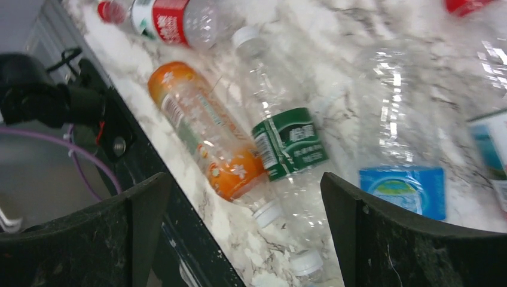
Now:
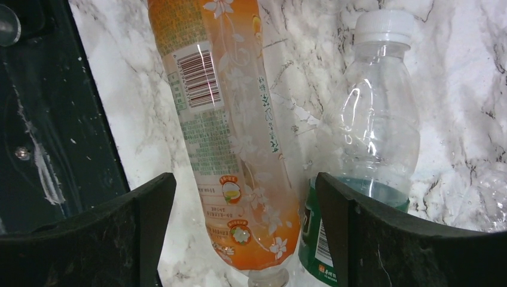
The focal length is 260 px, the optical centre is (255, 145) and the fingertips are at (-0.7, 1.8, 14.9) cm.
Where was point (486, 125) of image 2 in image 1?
[351, 40]
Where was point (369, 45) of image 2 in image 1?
[240, 49]
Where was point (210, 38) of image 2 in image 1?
[169, 92]
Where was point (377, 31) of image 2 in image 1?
[237, 41]
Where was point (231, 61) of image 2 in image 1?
[180, 96]
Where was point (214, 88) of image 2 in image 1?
[179, 110]
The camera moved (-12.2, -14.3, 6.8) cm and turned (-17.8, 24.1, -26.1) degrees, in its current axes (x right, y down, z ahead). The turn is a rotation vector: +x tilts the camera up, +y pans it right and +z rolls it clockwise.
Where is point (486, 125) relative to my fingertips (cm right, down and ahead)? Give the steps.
Match in image 1: (351, 40)
Lens distortion: small
Without the rotation = (351, 40) rotated by (17.8, -24.1, 26.1) degrees = (303, -15)
Shift in x = 303 − 486 = -183 px
Pixels from centre = 303 − 255 = 48 px
Depth = (focal length × move right − pixels from centre × move ahead) / shift = (260 × (-12.2) − 48 × 6.8) / (-183) = (-3172 − 326.4) / (-183) = -3498.4 / (-183) = 19.1 cm
Right of the camera ≈ 17.3 cm
Down from the camera ≈ -1.5 cm
Offset = (right, down, depth) − fingertips = (17.3, -1.5, 19.1) − (-0.7, 1.8, 14.9) = (18.0, -3.3, 4.2) cm
Is that point where the fingertips would close? no
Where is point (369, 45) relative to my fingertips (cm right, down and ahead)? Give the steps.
Match in image 1: (240, 49)
Lens distortion: small
Without the rotation = (240, 49) rotated by (17.8, -24.1, 26.1) degrees = (191, -96)
Shift in x = 191 − 369 = -178 px
Pixels from centre = 191 − 255 = -64 px
Depth = (focal length × move right − pixels from centre × move ahead) / shift = (260 × (-12.2) − (-64) × 6.8) / (-178) = (-3172 − (-435.2)) / (-178) = -2736.8 / (-178) = 15.4 cm
Right of the camera = (x − centre x) × depth / focal length = (369 − 255) × 15.4 / 260 = 6.8 cm
Down from the camera = (y − centre y) × depth / focal length = (45 − 145) × 15.4 / 260 = -5.9 cm
Offset = (right, down, depth) − fingertips = (6.8, -5.9, 15.4) − (-0.7, 1.8, 14.9) = (7.5, -7.7, 0.5) cm
Is that point where the fingertips would close? no
